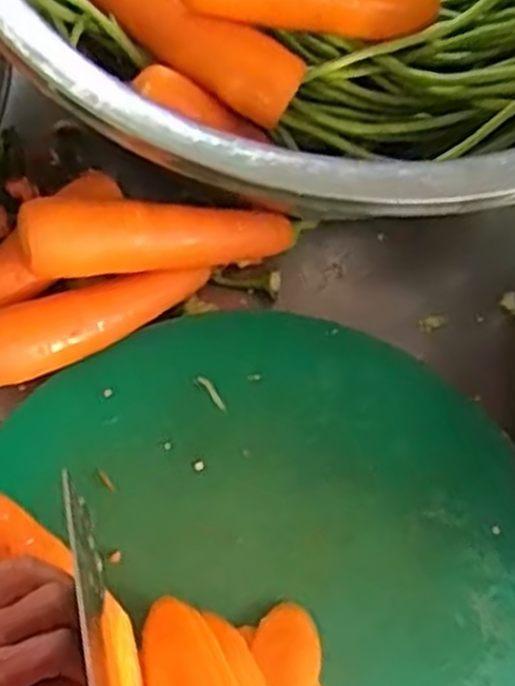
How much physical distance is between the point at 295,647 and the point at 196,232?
26.9 centimetres

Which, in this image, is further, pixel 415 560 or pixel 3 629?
pixel 415 560

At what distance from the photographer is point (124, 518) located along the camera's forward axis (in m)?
0.53

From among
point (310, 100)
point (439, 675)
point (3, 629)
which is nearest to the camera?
point (3, 629)

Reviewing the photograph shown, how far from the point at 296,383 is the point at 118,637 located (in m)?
0.20

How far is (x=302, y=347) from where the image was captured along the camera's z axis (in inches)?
22.86

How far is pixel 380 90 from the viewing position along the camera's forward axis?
0.57m

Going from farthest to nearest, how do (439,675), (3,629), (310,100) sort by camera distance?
(310,100), (439,675), (3,629)

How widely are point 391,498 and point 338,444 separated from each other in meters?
0.05

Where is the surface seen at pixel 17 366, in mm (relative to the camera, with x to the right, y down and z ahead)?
(-151, 15, 512)

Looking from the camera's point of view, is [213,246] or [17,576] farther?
[213,246]

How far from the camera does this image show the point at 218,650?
19.59 inches

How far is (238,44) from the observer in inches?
20.18

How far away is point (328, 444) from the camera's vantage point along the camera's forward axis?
56.7 centimetres

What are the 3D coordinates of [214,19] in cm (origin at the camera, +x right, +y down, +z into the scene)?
(-2.7, -20.1, 50.6)

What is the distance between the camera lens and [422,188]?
1.509 ft

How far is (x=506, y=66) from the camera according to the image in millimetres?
526

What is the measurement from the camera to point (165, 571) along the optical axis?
528 millimetres

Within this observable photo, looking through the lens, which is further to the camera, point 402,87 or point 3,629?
point 402,87

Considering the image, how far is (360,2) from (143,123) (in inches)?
7.11

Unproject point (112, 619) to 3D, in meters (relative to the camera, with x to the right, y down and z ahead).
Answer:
(-0.086, 0.162, 0.485)

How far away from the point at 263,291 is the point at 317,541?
0.607 feet

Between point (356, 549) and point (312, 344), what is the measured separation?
0.14 m
